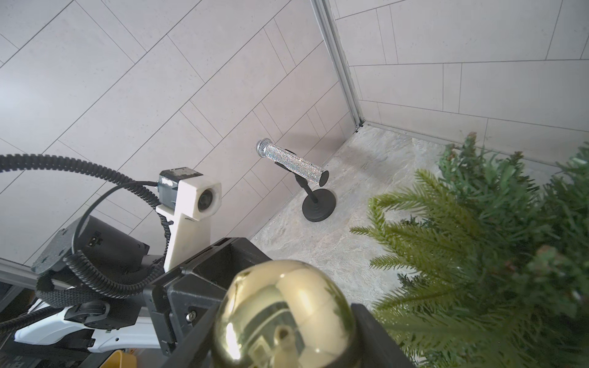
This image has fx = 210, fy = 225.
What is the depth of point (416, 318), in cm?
13.7
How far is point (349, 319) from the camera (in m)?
0.08
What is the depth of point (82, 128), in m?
0.48
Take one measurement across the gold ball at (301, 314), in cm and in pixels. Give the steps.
Physical size ≈ 5.1 cm
Edges: (217, 314), (352, 314)
Size in the image = 352 − 217 = 135 px
